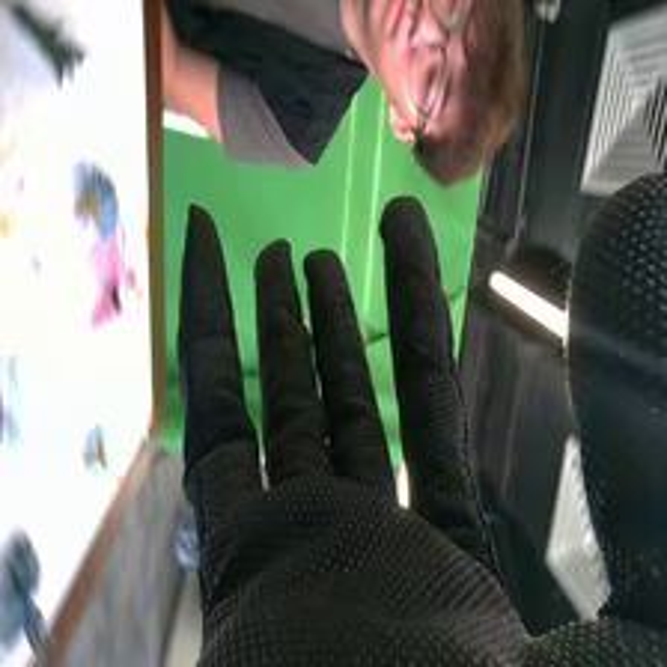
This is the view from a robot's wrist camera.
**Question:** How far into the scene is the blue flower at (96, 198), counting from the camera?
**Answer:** 26.8 cm, roughly.

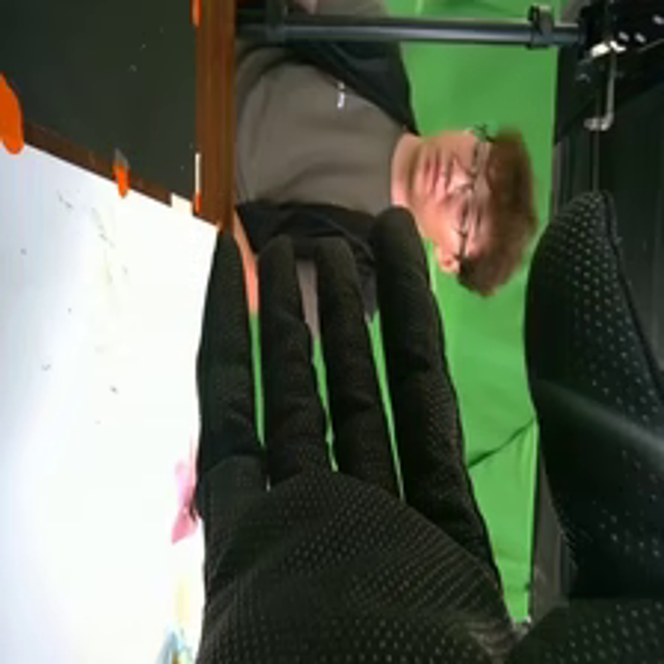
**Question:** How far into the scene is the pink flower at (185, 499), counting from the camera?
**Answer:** 34.7 cm, roughly.

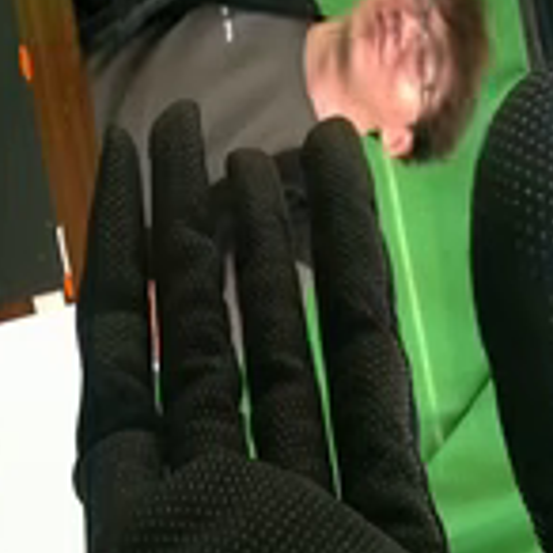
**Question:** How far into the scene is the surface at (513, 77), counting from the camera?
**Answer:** 141.4 cm, roughly.

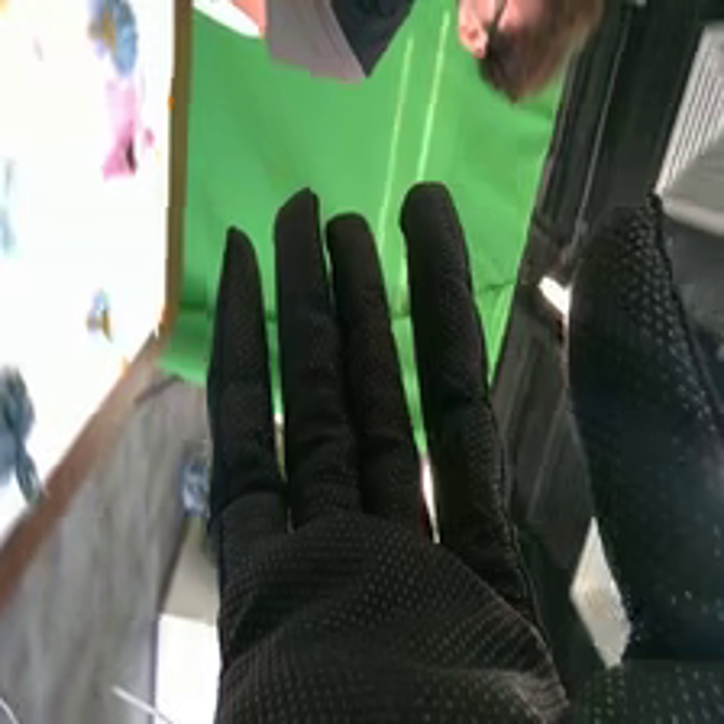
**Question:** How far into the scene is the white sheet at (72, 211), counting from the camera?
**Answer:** 25.1 cm, roughly.

